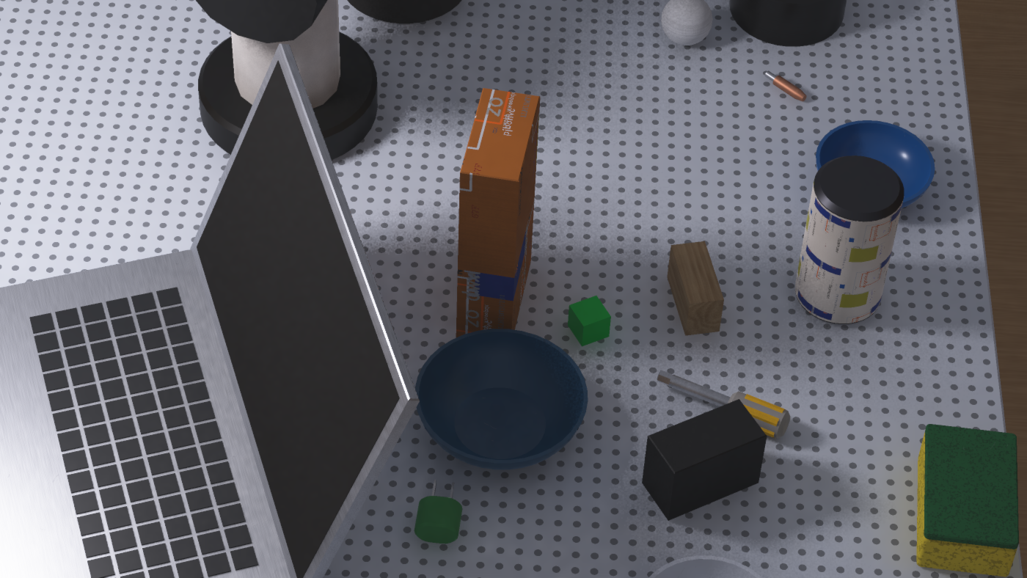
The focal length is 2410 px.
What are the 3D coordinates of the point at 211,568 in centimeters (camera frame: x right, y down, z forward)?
(-20.5, 19.0, 164.1)

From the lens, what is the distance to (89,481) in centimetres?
168.6

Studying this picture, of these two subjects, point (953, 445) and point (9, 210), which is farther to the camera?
point (9, 210)

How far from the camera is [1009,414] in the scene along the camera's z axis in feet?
8.91

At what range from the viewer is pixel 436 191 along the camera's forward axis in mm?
1902

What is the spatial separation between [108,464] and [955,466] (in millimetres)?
595

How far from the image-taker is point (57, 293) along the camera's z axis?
1.80 meters

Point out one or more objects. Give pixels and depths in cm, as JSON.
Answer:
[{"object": "laptop", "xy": [206, 382], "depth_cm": 175.0}, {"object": "charger", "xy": [438, 518], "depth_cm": 166.3}]

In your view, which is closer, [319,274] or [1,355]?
[319,274]

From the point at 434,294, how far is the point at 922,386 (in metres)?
0.37

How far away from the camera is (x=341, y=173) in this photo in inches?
75.26

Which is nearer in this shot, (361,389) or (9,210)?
(361,389)

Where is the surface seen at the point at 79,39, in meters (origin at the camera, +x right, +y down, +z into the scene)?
(-0.361, -0.208, 2.005)

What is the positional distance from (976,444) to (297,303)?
1.598ft

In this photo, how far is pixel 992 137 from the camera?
3.01 metres

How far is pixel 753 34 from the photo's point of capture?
80.05 inches

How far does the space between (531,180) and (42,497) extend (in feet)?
1.36

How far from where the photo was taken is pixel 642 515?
169.9cm
